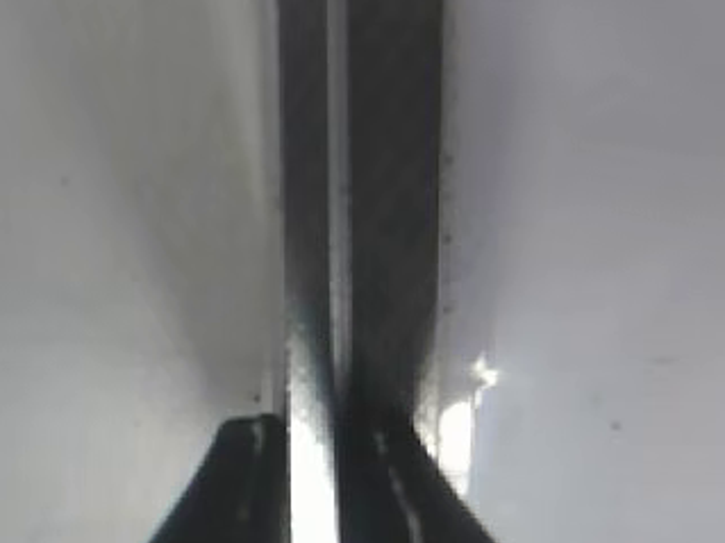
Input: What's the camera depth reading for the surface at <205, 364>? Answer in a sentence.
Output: It's roughly 12.4 cm from the lens.
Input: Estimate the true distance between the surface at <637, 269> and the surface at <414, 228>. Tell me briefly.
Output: approx 2.4 cm
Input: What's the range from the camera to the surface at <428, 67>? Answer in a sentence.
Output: The surface at <428, 67> sits about 11.1 cm away.
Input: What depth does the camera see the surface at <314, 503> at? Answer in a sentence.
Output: I'd say 13.1 cm.
